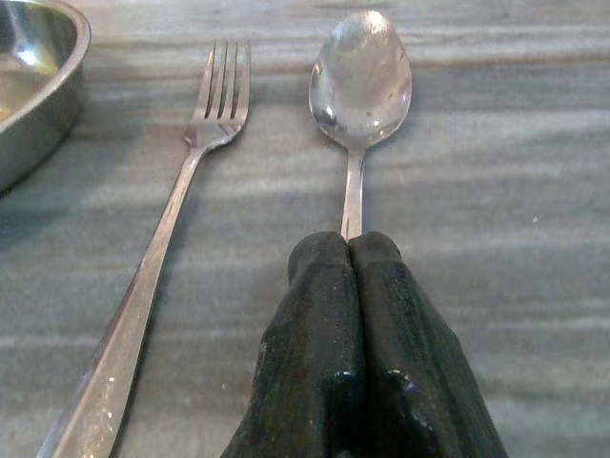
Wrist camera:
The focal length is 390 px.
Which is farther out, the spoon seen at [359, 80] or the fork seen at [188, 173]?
the spoon
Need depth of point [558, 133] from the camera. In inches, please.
5.6 inches
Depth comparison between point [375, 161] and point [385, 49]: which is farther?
point [385, 49]
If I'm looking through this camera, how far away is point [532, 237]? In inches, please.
4.5 inches
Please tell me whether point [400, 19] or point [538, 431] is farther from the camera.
point [400, 19]
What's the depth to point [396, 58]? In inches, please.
6.2 inches
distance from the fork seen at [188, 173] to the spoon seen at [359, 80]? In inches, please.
3.0 inches
